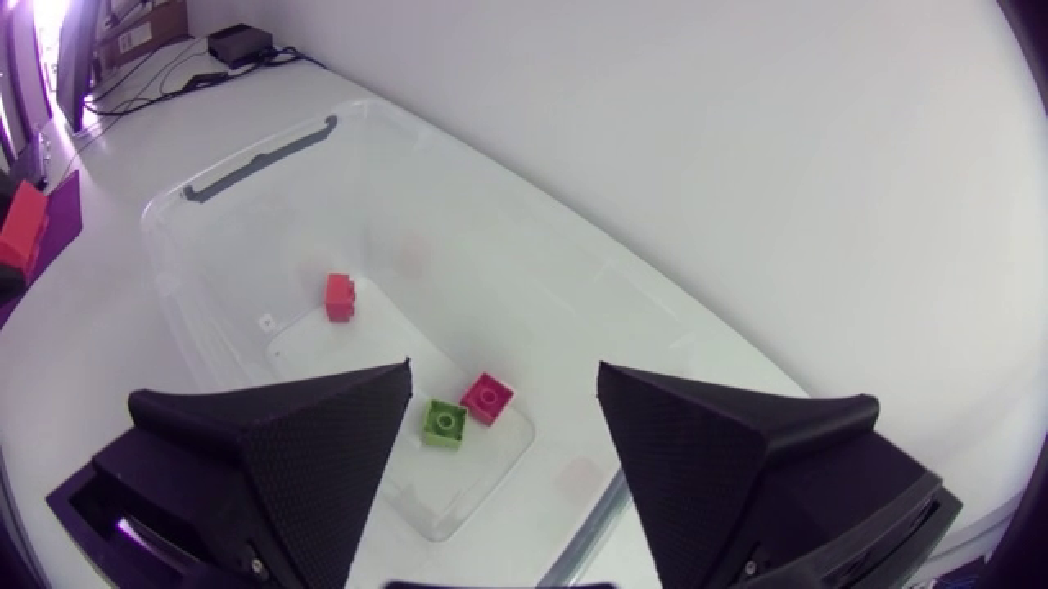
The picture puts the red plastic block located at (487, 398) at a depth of 29.3 cm.
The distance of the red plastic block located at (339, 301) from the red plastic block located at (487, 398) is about 14.9 cm.
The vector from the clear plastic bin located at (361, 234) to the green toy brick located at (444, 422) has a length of 17.7 cm.
